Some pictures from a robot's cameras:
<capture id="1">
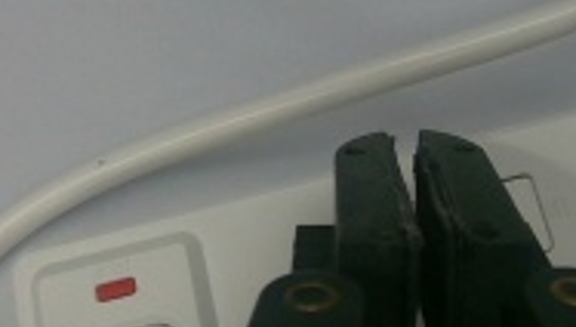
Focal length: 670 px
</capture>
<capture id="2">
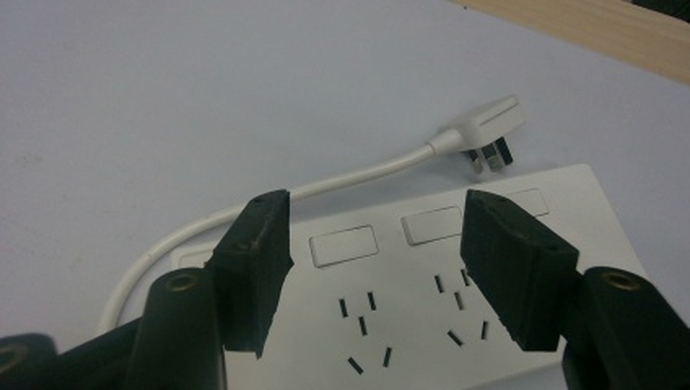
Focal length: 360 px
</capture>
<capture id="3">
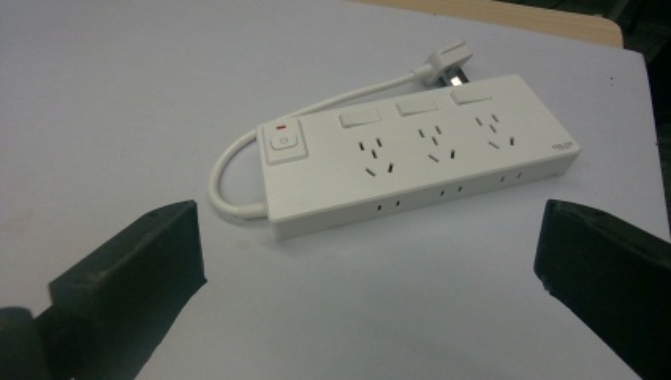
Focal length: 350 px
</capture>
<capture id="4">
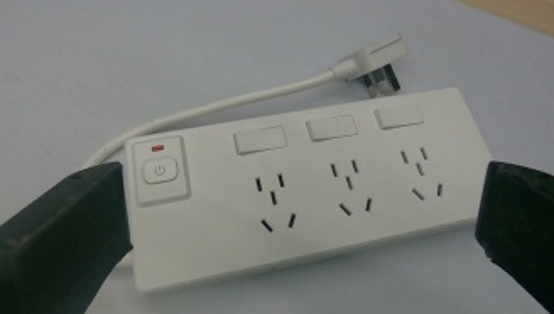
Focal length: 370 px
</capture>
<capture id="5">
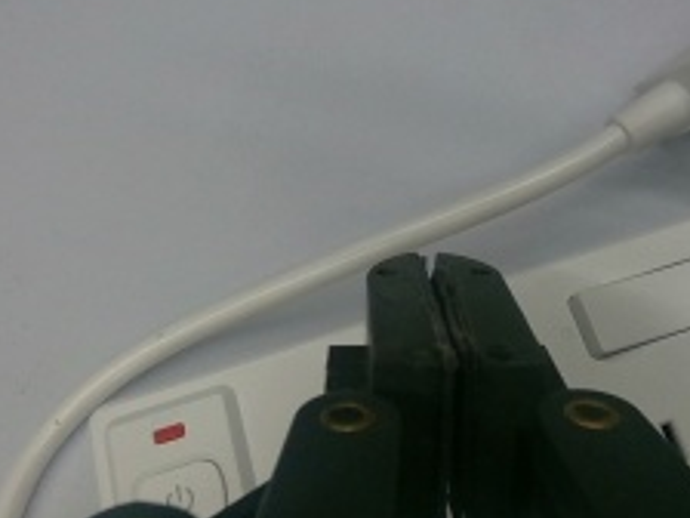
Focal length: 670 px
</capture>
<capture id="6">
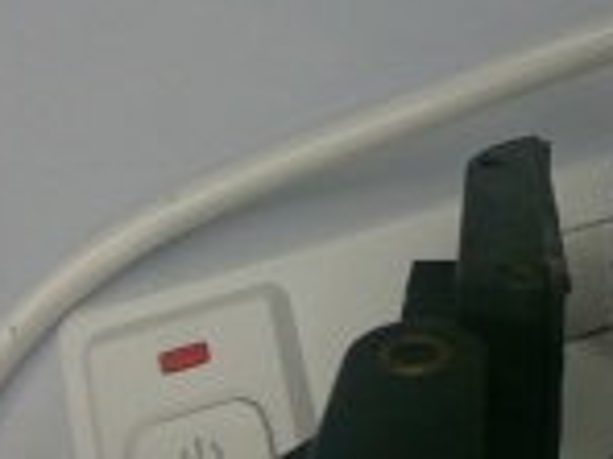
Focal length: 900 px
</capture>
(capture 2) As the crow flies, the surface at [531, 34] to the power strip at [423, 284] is 20.2 centimeters.
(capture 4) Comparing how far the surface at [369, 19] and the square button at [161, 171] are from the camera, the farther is the surface at [369, 19].
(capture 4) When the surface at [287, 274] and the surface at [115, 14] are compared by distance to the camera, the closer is the surface at [287, 274].
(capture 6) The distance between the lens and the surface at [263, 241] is 15.7 centimeters.
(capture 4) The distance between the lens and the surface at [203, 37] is 27.3 centimeters.
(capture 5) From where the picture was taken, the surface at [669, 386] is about 12.9 centimeters away.
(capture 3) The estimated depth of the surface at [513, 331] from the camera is 18.9 centimeters.
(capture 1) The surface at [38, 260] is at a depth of 11.8 centimeters.
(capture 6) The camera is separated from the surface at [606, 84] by 14.5 centimeters.
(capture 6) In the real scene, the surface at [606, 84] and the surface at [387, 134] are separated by 4.0 centimeters, point to point.
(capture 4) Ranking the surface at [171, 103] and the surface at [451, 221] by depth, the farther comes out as the surface at [171, 103].
